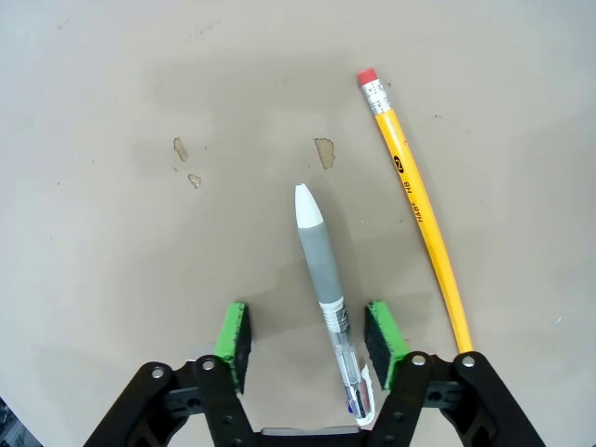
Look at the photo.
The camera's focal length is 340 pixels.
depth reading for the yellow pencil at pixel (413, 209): 13.0 centimeters
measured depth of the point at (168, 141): 12.8 centimeters
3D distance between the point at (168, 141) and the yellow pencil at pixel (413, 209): 10.4 centimeters
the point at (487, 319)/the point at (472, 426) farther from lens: the point at (487, 319)
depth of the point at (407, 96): 11.9 centimeters
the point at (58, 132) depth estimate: 12.7 centimeters
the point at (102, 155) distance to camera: 13.0 centimeters
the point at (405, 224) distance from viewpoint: 13.6 centimeters
